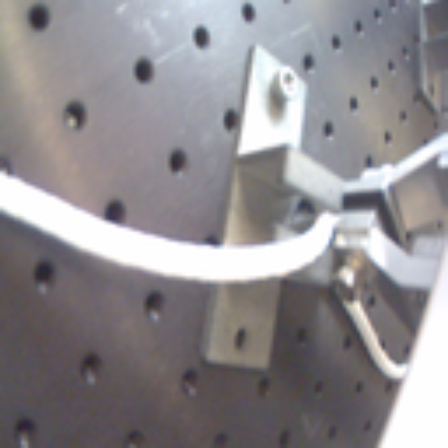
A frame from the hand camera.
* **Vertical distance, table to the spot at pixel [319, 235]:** 2.9 cm.
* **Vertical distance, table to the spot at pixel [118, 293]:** 0.0 cm.
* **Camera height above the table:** 9.8 cm.
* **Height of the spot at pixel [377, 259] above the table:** 4.3 cm.
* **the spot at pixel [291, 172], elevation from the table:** 2.6 cm.
